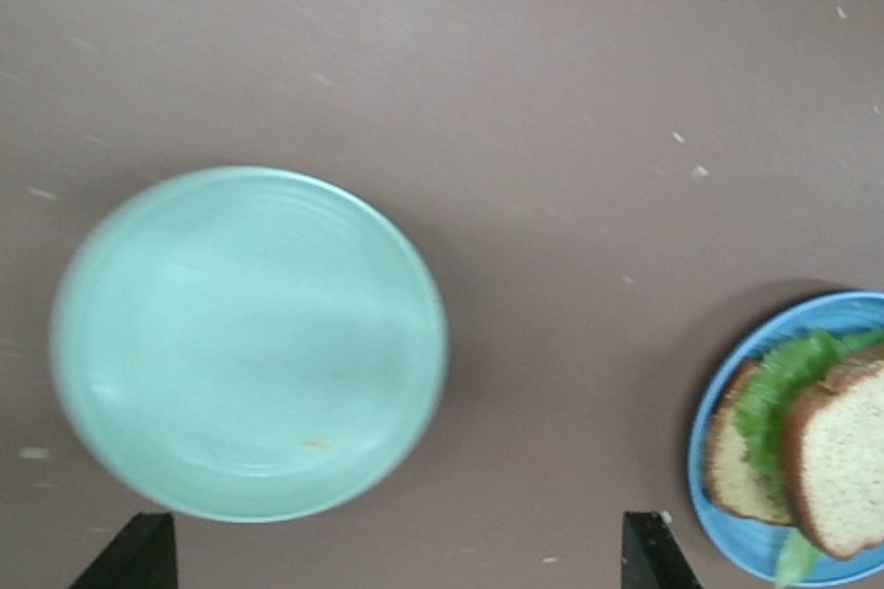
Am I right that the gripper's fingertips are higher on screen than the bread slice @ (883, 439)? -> No.
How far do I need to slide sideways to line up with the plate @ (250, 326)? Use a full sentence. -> Centering the tool tip on the plate @ (250, 326) calls for a sideways translation of 10.0 centimeters left.
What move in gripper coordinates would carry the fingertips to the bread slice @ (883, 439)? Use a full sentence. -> Measured from the fingertips in the end effector's frame, the bread slice @ (883, 439) lies 25.2 centimeters right, 7.0 centimeters down and 25.0 centimeters forward.
